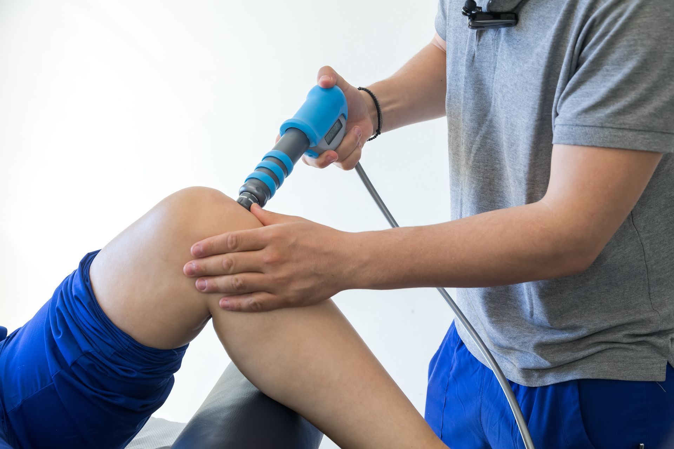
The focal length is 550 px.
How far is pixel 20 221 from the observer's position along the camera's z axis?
89.7 inches

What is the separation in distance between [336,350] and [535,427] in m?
0.38

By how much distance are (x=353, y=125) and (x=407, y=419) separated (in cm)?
55

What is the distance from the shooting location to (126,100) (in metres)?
2.07

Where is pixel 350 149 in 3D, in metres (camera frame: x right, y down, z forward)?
(0.02, -0.14, 1.00)

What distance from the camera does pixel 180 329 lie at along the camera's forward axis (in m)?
0.73

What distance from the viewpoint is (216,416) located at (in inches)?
30.0

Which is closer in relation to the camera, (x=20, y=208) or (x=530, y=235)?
(x=530, y=235)

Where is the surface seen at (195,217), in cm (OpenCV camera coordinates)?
(-19, -1, 73)

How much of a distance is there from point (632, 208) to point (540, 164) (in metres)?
0.13

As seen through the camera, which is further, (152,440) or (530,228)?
(152,440)

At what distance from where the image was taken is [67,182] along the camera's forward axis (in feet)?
7.17

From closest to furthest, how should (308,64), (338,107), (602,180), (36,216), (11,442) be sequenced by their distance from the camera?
1. (602,180)
2. (11,442)
3. (338,107)
4. (308,64)
5. (36,216)

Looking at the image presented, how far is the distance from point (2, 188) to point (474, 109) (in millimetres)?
2139

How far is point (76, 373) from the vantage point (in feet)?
2.36

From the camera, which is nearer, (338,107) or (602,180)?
(602,180)

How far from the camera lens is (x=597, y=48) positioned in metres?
0.62

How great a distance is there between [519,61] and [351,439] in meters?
0.55

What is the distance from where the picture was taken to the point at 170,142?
6.67ft

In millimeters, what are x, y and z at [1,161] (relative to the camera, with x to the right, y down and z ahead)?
(-1390, -261, 2297)

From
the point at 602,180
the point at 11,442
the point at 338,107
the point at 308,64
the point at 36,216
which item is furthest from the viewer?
the point at 36,216

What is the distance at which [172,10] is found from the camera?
1.93 meters

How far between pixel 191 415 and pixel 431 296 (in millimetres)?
1019
